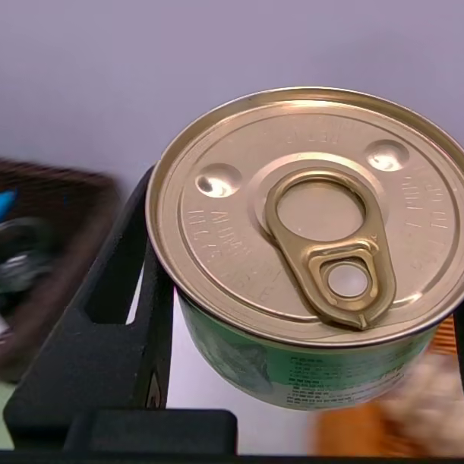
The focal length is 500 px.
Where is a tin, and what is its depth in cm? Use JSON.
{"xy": [320, 206], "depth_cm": 10.3}
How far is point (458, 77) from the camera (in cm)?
31.2
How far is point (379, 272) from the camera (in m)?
0.092
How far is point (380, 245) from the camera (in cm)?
9.5
